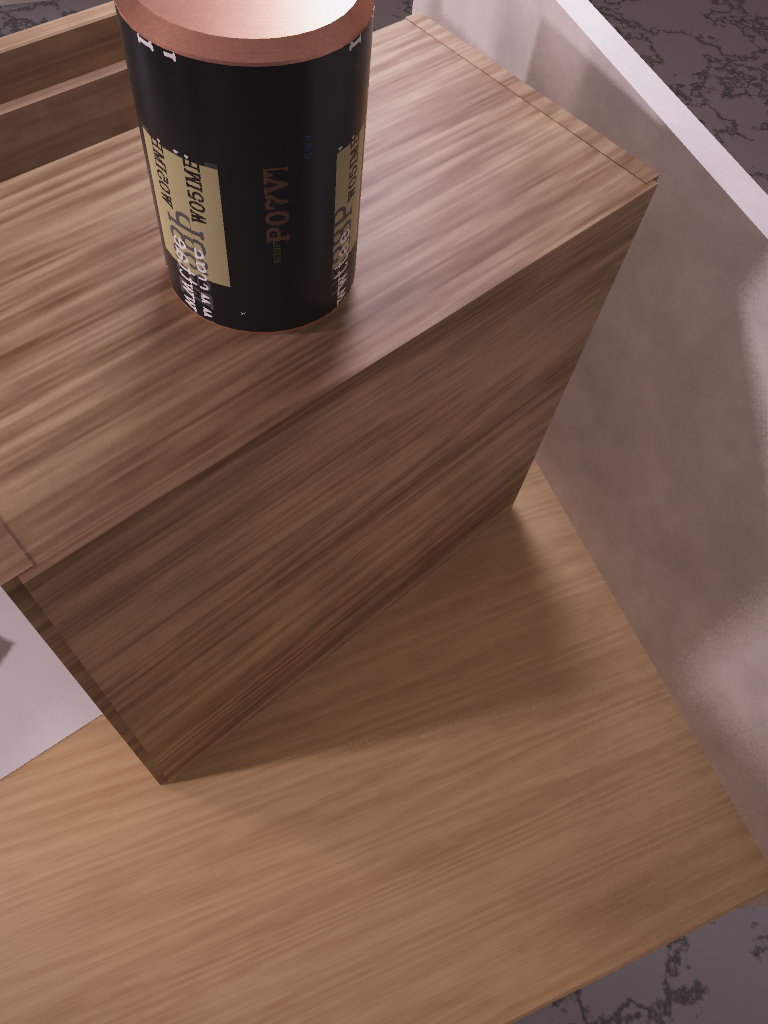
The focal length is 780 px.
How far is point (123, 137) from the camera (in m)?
0.349
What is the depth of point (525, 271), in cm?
33.2
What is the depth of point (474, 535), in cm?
60.3
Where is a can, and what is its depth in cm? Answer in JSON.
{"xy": [253, 150], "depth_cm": 22.6}
